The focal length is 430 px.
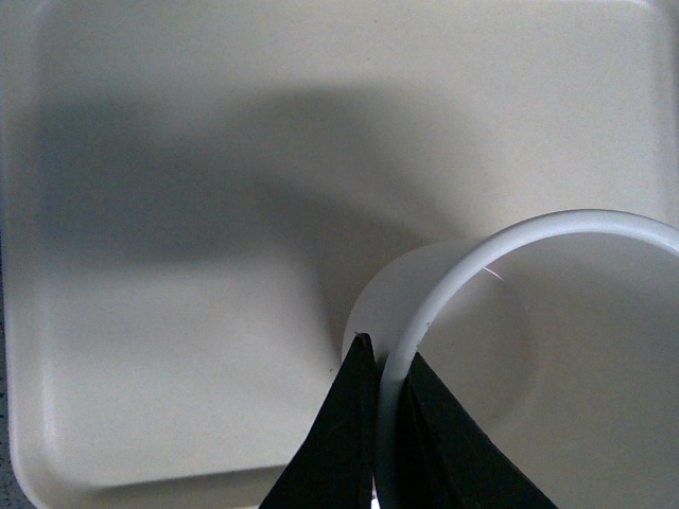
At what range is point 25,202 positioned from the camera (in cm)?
15.4

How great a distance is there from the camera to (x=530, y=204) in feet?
0.60

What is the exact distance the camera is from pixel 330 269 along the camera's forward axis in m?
0.17

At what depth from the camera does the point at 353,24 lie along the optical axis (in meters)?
0.18

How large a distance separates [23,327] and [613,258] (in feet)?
0.61

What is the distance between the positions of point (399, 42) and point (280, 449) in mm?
174

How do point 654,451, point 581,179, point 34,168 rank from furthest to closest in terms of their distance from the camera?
point 581,179 → point 34,168 → point 654,451

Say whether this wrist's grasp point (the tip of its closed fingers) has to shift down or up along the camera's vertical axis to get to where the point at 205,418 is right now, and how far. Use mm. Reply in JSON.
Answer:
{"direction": "down", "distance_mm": 38}

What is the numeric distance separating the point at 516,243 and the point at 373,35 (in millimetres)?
138

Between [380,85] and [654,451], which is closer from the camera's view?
[654,451]

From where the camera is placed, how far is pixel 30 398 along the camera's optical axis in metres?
0.15

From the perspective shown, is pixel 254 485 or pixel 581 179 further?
pixel 581 179

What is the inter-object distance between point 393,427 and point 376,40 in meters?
0.16

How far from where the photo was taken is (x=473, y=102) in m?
0.18

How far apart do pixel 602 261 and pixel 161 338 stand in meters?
0.15

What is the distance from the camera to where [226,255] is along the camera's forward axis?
16.4 centimetres

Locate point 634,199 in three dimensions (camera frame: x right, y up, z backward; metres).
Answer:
(0.135, 0.028, -0.191)

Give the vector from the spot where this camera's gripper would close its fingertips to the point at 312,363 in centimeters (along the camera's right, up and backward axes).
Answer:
(-1.9, -1.9, -6.4)

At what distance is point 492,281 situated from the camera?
170 mm

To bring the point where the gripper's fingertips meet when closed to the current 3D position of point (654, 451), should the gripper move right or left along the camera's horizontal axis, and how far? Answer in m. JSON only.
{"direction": "right", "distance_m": 0.076}

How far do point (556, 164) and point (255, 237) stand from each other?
0.14 metres

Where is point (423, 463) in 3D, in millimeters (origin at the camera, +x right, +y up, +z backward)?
(13, -31, -64)

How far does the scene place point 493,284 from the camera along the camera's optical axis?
170mm

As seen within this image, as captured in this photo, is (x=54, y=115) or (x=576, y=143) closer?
(x=54, y=115)

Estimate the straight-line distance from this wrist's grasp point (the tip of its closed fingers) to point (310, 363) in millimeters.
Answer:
69

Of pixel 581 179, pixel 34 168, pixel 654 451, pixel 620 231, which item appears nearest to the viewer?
pixel 620 231

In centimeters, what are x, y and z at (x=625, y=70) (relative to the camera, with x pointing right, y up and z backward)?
(13.5, 9.0, -19.7)
